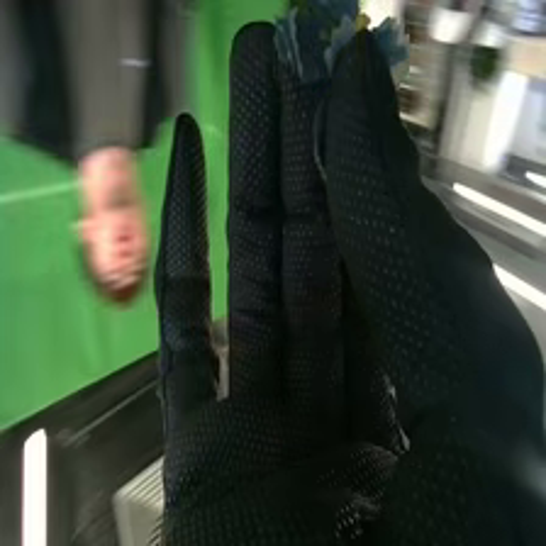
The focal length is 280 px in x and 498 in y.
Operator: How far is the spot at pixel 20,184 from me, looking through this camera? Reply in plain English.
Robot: Approximately 40.1 inches.
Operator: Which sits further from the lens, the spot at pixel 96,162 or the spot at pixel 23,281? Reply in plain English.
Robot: The spot at pixel 23,281 is farther.
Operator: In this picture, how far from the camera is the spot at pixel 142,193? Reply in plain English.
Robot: Maybe 49.0 inches.
